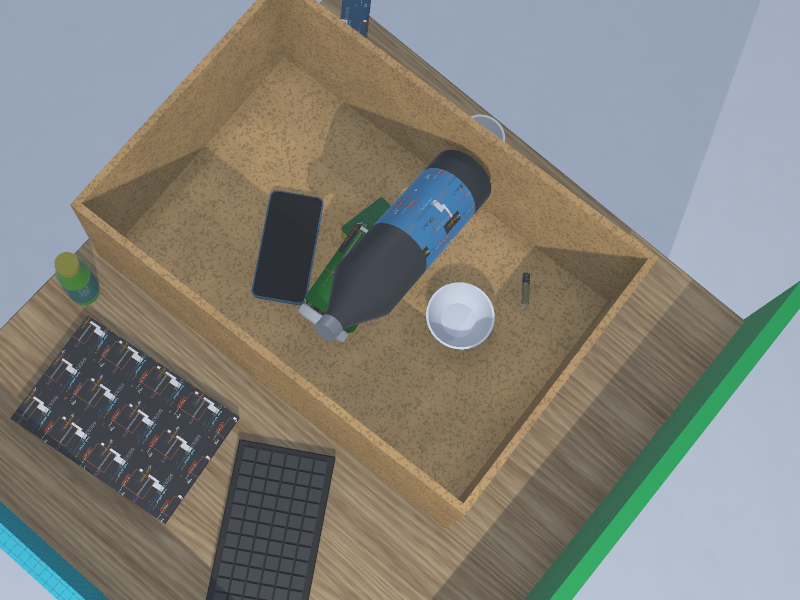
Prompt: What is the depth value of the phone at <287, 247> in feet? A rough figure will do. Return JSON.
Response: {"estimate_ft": 6}

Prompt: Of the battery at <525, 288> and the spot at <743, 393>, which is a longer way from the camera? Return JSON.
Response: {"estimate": "spot at <743, 393>"}

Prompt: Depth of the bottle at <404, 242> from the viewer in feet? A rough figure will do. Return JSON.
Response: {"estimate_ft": 5}

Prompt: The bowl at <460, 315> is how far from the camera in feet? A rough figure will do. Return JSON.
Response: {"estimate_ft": 6}

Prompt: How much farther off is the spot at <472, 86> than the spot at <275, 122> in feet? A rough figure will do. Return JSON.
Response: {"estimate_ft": 3}

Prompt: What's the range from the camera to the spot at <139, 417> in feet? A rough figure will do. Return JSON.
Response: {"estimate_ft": 5}

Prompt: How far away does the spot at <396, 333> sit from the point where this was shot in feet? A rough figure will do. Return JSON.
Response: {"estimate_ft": 6}

